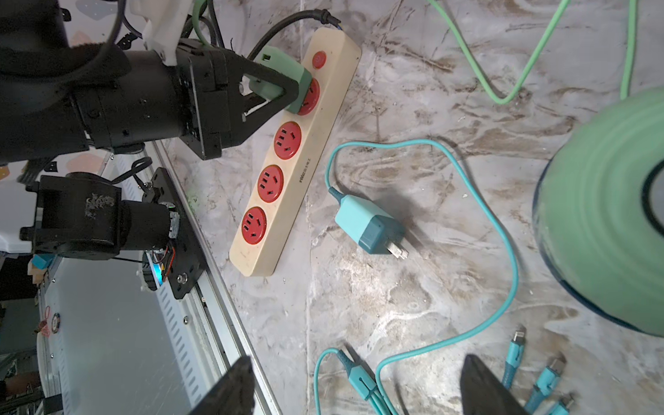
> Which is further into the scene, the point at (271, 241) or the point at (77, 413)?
the point at (77, 413)
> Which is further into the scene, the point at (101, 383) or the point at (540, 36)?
the point at (101, 383)
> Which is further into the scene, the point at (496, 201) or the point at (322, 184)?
the point at (322, 184)
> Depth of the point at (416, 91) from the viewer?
25.7 cm
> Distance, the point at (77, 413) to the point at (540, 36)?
84.6 cm
